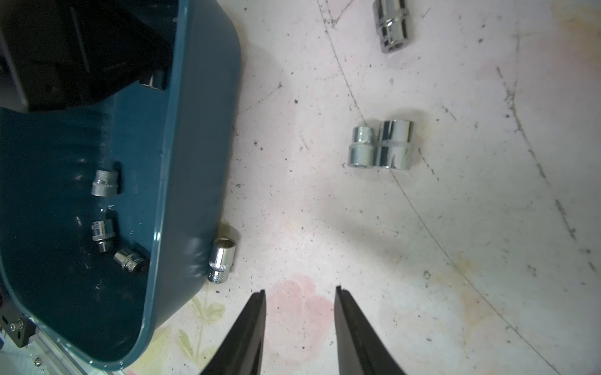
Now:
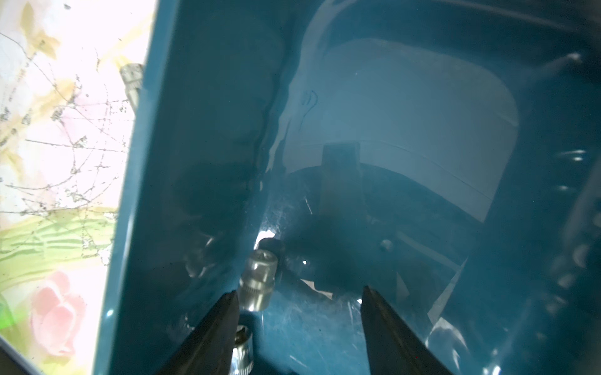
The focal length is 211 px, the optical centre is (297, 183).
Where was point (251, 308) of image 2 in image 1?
[97, 193]
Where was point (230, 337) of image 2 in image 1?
on the gripper
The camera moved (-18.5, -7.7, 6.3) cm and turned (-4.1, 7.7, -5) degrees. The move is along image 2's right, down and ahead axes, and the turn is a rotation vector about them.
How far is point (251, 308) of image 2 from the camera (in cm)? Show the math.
Match in image 1: (97, 193)
Lens distortion: small, but non-square pixels can throw off triangulation
Estimated depth ≈ 10.3 cm
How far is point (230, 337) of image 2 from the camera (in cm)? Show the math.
Match in image 1: it moves with the camera, so can't triangulate
Estimated depth ≈ 8.7 cm
